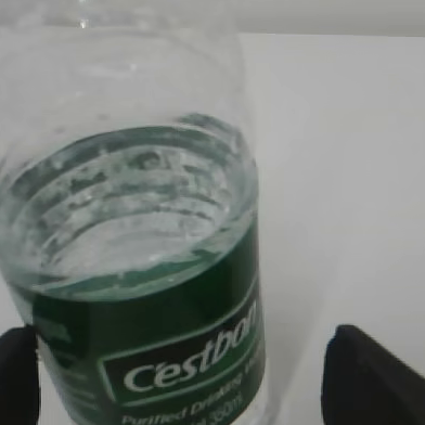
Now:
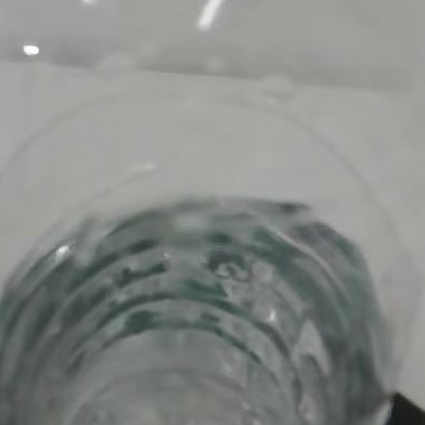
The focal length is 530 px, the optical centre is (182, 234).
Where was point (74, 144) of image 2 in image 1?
[30, 96]
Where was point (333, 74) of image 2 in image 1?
[261, 25]
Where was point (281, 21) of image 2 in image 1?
out of view
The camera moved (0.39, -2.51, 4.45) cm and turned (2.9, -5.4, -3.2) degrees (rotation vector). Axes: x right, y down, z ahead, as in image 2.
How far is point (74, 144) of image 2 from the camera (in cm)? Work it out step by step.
In image 1: (30, 96)
Lens distortion: small
With the camera's turn undone = (30, 96) rotated by (-2.9, 5.4, 3.2) degrees = (91, 120)
Disparity in y = 120 − 144 = -24 px
Pixels from centre = 120 − 234 = -114 px
Depth = (focal length × move down − pixels from centre × move ahead) ÷ disparity = (530 × (-2.51) − (-114) × 4.45) ÷ (-24) = (-1330.3 − (-507.3)) ÷ (-24) = -823 ÷ (-24) = 34.3 cm
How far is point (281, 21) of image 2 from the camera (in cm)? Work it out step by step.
In image 1: out of view, so can't triangulate
Depth by eye ≈ 36.7 cm
